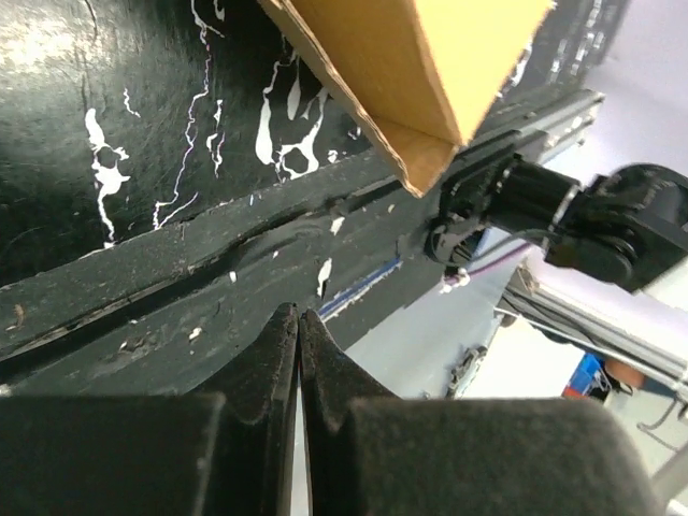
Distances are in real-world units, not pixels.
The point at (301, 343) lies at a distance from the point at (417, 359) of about 16.9 inches.
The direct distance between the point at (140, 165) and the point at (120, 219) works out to 0.7 inches.
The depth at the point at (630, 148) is 24.1 inches.
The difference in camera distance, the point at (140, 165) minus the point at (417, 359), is -15.0 inches.
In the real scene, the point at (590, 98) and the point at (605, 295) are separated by 11.0 inches, point to point.
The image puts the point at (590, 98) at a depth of 22.8 inches.
